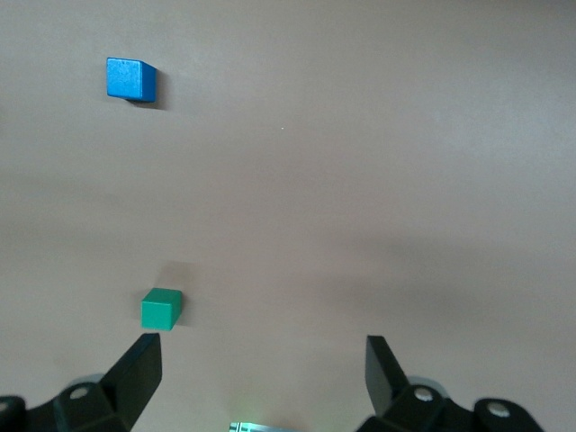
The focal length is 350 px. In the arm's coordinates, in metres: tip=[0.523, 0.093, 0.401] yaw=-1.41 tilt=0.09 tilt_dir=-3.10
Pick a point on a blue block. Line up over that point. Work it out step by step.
Blue block: pixel (130, 78)
Spot straight below the gripper: (283, 204)
Offset right in the image ≈ -0.201 m
Offset up in the image ≈ 0.184 m
Image right, in the arm's axes = (cos(yaw), sin(yaw)) = (cos(-1.41), sin(-1.41)) = (0.160, -0.987)
Image up, in the arm's axes = (-sin(yaw), cos(yaw)) = (0.987, 0.160)
Move = offset right * image right + offset up * image up = -0.201 * (0.160, -0.987) + 0.184 * (0.987, 0.160) = (0.149, 0.228) m
New position = tip + move = (0.523, 0.093) + (0.149, 0.228) = (0.672, 0.321) m
Length of the move = sqrt(0.149^2 + 0.228^2) = 0.272 m
Lined up already (within 0.02 m)? 0.272 >= 0.02, so no
